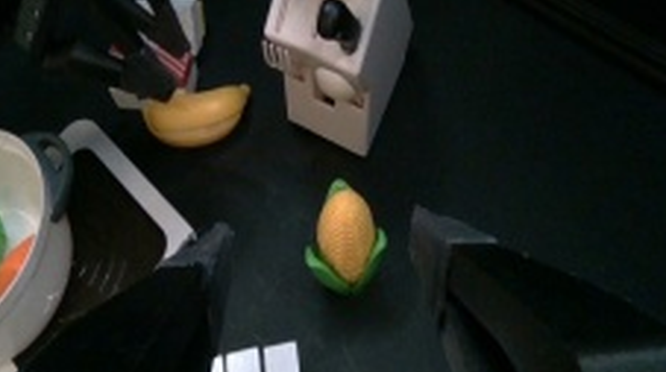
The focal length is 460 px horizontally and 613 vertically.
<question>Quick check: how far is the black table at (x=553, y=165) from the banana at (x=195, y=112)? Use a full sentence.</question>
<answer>distance from the black table to the banana is roughly 29.7cm</answer>
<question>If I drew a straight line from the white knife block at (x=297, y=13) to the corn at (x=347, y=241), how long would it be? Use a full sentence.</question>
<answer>The white knife block and the corn sit about 11.9cm from each other.</answer>
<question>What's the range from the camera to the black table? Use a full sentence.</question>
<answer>The black table appears at a camera distance of 37.3cm.</answer>
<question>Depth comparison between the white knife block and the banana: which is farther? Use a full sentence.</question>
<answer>Between the white knife block and the banana, the one lying at greater depth is the banana.</answer>
